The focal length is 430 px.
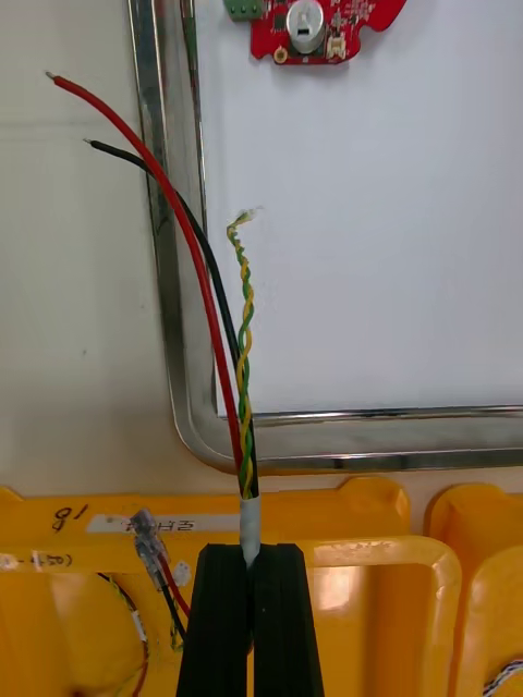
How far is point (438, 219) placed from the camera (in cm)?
22.6

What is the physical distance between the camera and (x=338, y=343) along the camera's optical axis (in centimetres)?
24.6

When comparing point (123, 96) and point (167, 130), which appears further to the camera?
point (123, 96)

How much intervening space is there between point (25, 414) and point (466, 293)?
0.272m

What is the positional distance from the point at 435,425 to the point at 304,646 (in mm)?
197

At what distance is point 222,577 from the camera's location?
9.2 centimetres

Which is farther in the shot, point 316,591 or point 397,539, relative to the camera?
point 316,591

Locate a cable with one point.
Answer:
(242, 358)

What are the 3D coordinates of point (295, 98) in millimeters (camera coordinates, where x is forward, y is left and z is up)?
(212, -22, 124)

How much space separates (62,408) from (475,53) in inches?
11.59

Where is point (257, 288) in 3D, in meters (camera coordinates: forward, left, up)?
(0.239, -0.003, 0.033)

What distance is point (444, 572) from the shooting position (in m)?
0.211

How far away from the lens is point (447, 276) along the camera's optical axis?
0.234m

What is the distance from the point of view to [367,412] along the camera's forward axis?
0.257m

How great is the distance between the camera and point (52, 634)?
1.007 ft

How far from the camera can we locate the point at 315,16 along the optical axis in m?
0.181

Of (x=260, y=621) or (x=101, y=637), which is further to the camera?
(x=101, y=637)
